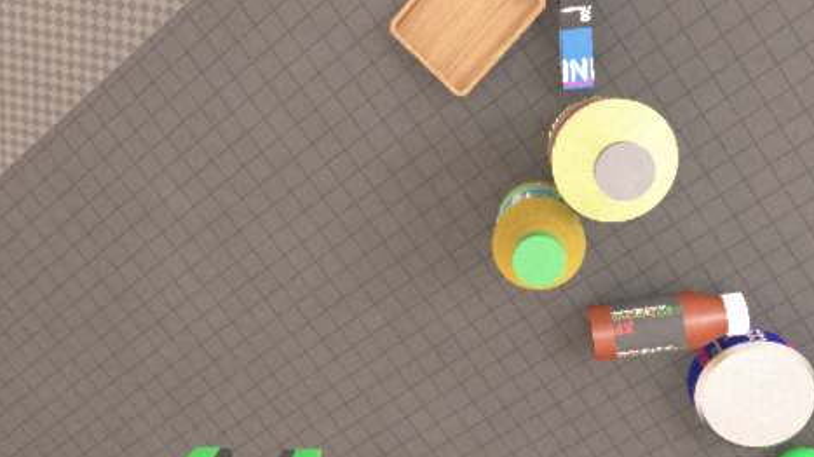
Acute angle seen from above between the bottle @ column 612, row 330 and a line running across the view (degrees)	12°
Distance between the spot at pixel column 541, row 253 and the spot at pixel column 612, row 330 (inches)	5 inches
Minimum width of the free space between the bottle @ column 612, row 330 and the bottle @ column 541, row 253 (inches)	2 inches
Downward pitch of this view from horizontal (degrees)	75°
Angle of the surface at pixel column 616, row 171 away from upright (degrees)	90°
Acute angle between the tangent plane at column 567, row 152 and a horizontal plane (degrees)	56°
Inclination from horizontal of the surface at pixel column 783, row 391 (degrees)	0°
